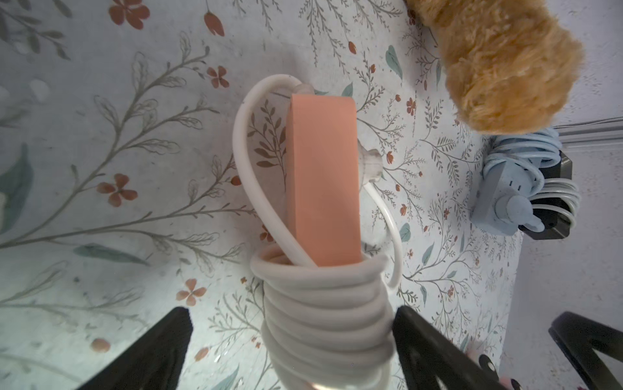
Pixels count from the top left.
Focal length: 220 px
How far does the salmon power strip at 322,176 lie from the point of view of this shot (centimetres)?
Roughly 10.3 centimetres.
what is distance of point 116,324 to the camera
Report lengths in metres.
Approximately 0.103 metres.
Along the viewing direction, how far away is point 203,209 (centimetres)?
Somewhere near 12.1 centimetres.
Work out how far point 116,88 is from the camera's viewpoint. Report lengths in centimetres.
Roughly 10.0 centimetres.
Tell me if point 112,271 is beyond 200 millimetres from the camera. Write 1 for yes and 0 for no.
0
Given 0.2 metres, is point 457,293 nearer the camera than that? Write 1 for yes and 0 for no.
0
